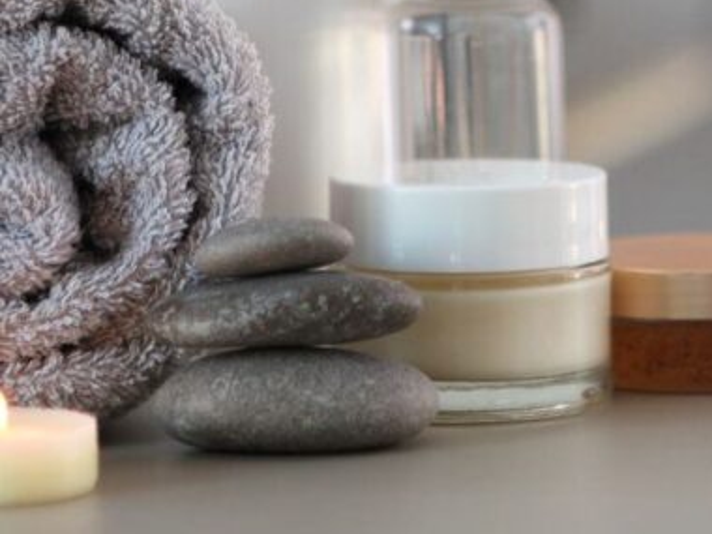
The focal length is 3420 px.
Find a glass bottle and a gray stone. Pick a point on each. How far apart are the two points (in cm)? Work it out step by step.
Glass bottle: at (476, 32), depth ≈ 87.5 cm
Gray stone: at (296, 401), depth ≈ 71.9 cm
Gap in the image plane ≈ 8.8 cm
Depth gap = 87.5 - 71.9 = 15.6 cm
Straight-line distance = sqrt(gap in the image plane^2 + depth gap^2) = sqrt(8.8^2 + 15.6^2) = 17.9 cm
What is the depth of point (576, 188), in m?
0.760
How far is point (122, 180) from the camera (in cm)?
74.0
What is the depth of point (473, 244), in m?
0.753
